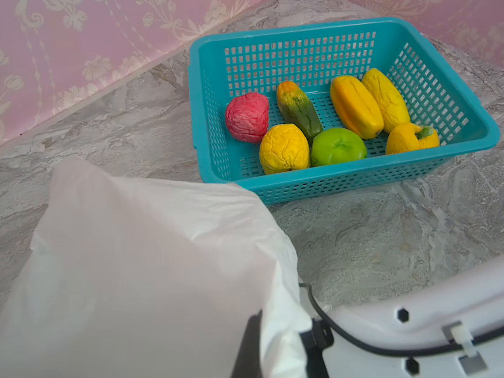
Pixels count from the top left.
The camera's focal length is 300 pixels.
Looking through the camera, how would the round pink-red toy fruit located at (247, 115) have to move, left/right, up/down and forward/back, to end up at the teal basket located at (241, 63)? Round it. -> left 1 inch, then up 3 inches, then forward 2 inches
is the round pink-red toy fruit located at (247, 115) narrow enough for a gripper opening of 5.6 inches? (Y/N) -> Y
